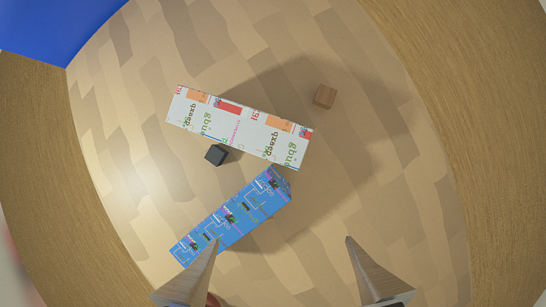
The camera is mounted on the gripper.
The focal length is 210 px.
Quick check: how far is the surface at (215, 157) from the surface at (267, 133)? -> 11.4 centimeters
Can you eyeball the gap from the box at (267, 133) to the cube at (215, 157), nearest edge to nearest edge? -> 1.5 centimeters
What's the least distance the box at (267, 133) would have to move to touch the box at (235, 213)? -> 1.3 centimeters
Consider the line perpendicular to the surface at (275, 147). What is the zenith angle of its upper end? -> 0 deg
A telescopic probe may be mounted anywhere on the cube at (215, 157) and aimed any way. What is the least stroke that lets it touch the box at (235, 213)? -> 4.6 centimeters
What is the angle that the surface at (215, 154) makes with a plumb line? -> 90 deg
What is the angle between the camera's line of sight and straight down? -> 5 deg
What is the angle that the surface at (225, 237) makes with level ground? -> 0 deg
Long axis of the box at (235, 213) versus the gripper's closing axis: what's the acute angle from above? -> 39 deg
